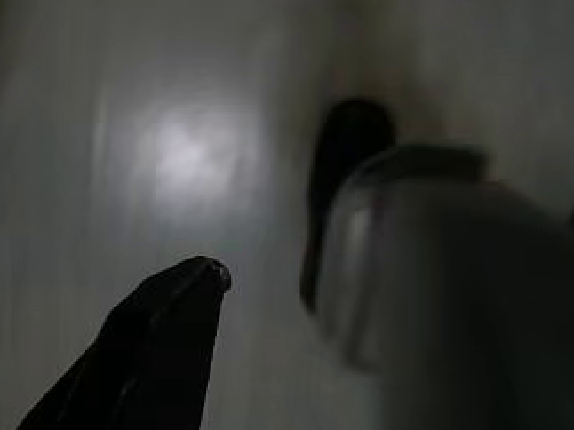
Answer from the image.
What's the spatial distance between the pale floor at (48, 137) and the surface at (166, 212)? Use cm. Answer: Around 10.7 cm.
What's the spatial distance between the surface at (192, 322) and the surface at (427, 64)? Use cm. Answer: Around 53.4 cm.
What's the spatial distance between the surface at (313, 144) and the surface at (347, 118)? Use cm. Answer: Around 3.8 cm.
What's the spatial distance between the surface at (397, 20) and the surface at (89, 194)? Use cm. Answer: Around 28.8 cm.
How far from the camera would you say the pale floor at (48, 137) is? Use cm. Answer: Approximately 60.3 cm.
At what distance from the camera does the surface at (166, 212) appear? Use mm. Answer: Depth: 613 mm.
